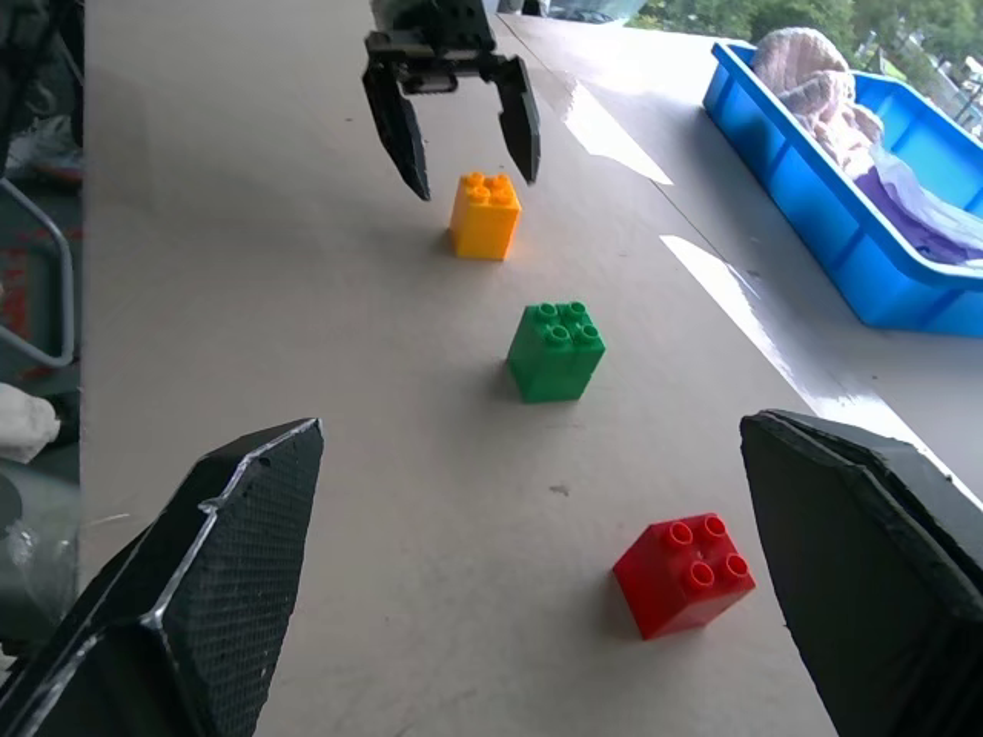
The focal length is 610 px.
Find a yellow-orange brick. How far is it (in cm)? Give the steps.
Pixel: (486, 206)
Endpoints: (483, 257), (488, 177)
Size in pixels = √((488 - 483)² + (257 - 177)²) = 80 px
Actual size ≈ 4.5 cm
Distance = focal length · actual size / size in pixels = 610 · 4.5 / 80 = 34.3 cm
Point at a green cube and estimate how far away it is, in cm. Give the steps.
Pixel: (558, 346)
Endpoints: (556, 304), (556, 399)
Size in pixels = 399 - 304 = 95 px
Actual size ≈ 4.5 cm
Distance = focal length · actual size / size in pixels = 610 · 4.5 / 95 = 28.9 cm
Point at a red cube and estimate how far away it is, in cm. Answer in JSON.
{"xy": [681, 575], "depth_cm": 20.3}
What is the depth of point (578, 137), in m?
0.493
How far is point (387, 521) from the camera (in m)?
0.234
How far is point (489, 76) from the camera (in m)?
0.335
